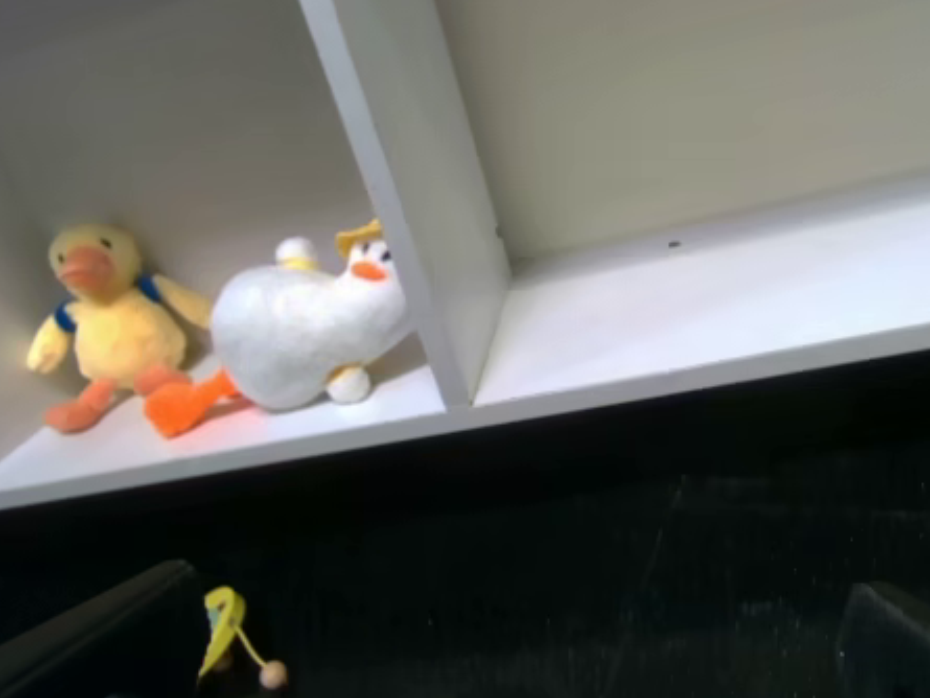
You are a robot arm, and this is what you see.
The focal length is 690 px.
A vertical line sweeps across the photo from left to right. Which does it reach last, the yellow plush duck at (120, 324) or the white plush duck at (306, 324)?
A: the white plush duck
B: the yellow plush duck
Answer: A: the white plush duck
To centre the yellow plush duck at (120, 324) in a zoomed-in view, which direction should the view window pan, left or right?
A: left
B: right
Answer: A: left
